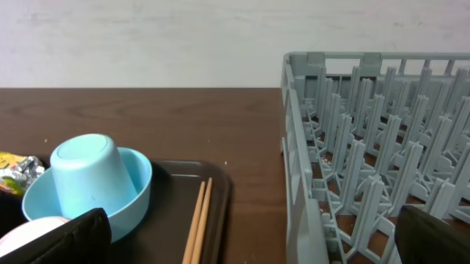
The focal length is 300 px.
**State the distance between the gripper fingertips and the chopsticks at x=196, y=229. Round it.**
Approximately 9 in

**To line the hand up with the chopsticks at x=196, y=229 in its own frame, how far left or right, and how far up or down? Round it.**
Left by 2 in, down by 6 in

